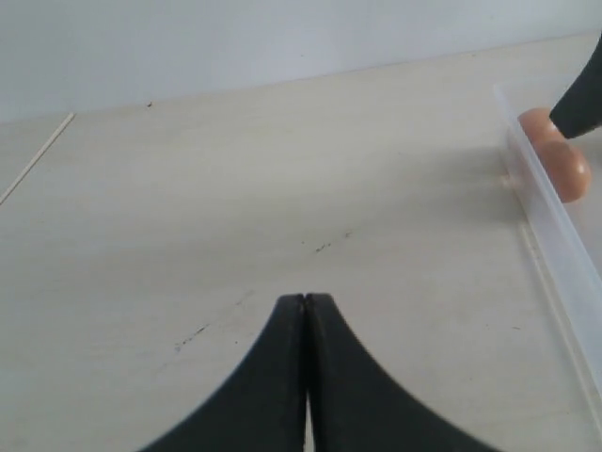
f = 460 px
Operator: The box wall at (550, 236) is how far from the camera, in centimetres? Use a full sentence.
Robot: In camera coordinates, the box wall at (550, 236) has a depth of 32.2 cm.
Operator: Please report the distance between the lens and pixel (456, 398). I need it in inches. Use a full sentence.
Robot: The depth of pixel (456, 398) is 10.2 in.
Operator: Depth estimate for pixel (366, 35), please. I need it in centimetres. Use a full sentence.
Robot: The estimated depth of pixel (366, 35) from the camera is 62.4 cm.
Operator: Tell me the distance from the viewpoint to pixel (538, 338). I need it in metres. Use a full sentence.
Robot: From the viewpoint of this photo, pixel (538, 338) is 0.282 m away.
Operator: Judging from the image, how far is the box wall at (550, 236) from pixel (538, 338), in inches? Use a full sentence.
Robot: The box wall at (550, 236) and pixel (538, 338) are 3.0 in apart.
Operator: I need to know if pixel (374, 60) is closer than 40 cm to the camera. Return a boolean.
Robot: false
